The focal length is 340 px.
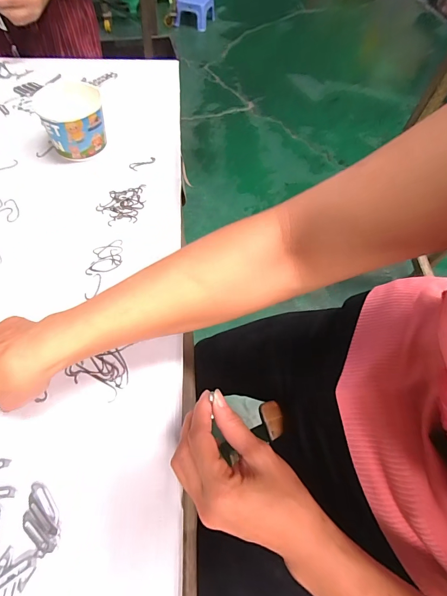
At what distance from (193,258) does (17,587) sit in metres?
0.288

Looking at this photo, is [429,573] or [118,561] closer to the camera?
[118,561]

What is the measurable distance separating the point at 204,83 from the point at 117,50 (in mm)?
700

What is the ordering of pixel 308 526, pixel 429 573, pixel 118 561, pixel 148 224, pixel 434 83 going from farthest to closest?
pixel 434 83 > pixel 148 224 > pixel 429 573 > pixel 118 561 > pixel 308 526

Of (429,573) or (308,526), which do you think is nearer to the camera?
(308,526)

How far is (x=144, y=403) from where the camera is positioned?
33.2cm

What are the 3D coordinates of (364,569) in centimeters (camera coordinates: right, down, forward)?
(9.1, 17.7, 23.3)

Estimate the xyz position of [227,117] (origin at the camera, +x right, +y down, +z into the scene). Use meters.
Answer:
(0.018, -0.990, 1.803)

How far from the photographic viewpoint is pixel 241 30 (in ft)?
7.579

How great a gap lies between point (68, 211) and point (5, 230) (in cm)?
8.4

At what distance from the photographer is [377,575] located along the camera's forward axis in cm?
23.5

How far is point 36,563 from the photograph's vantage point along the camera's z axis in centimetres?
26.4

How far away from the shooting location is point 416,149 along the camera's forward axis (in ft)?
0.644

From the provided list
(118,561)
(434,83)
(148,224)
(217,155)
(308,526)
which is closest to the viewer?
(308,526)

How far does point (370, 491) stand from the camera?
0.319 m

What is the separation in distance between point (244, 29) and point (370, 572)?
2.929 metres

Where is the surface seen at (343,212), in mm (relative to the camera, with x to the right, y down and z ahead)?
(78, -56, 224)

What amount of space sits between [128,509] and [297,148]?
5.920 ft

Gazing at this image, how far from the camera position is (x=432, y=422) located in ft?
0.920

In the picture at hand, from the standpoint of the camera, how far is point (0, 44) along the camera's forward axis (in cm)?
67.8

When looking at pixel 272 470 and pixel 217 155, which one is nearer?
pixel 272 470

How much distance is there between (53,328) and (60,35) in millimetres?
777

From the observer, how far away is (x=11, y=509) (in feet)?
0.920
